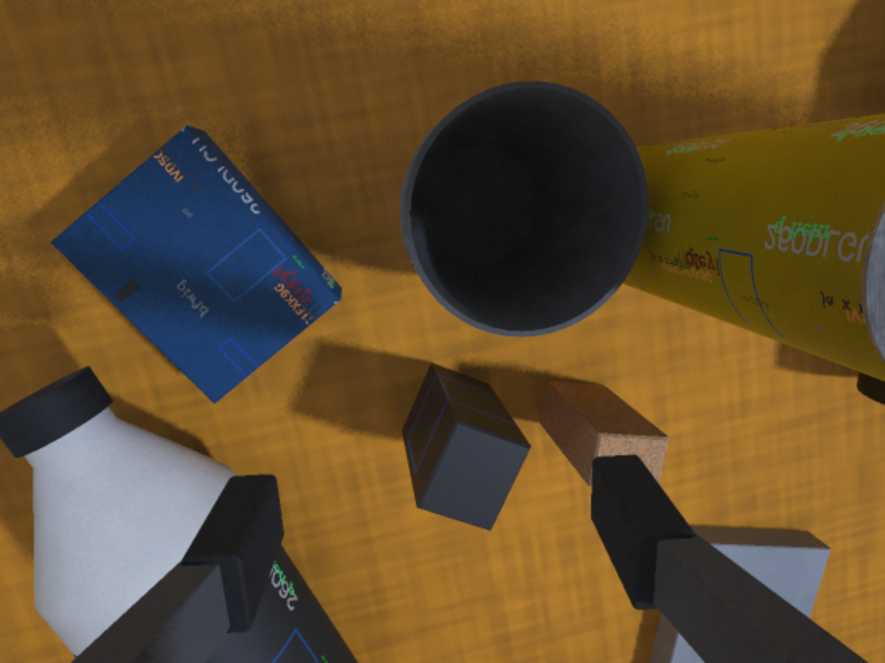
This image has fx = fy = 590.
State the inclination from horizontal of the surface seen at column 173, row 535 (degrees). 49
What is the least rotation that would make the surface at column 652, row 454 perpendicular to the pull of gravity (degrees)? 0
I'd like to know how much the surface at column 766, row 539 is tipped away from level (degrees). 89
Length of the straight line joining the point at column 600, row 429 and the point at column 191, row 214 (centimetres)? 14.6
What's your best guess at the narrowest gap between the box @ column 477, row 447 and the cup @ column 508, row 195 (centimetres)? 2.9
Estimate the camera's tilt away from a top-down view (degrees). 16
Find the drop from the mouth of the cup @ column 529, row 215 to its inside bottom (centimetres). 6.3
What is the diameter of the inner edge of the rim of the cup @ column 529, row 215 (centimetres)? 6.3
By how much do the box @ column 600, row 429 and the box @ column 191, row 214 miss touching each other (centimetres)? 8.9
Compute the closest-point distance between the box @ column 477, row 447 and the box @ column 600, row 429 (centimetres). 2.4
